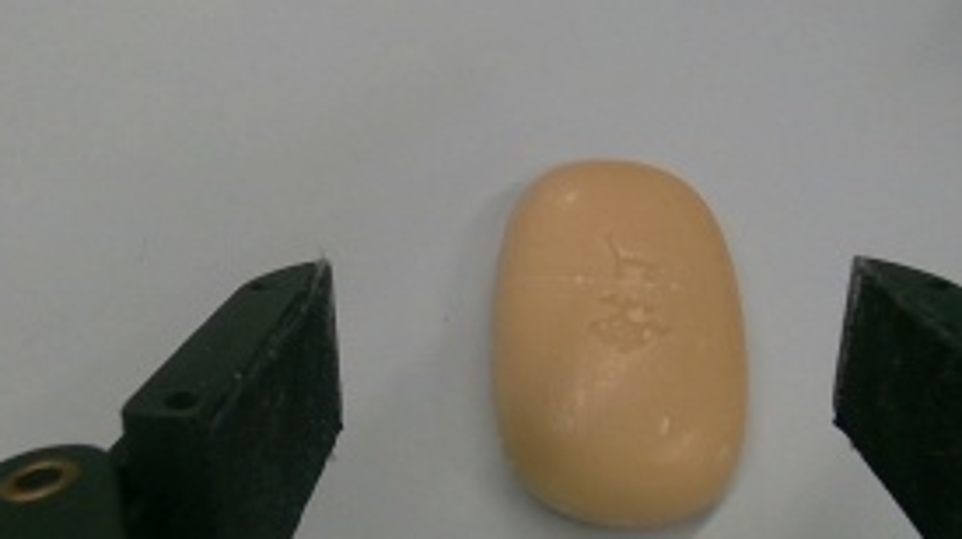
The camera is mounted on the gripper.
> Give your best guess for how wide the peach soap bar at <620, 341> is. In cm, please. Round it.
5 centimetres
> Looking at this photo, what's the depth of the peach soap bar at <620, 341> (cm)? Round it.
16 centimetres
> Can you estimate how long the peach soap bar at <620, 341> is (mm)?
85 millimetres
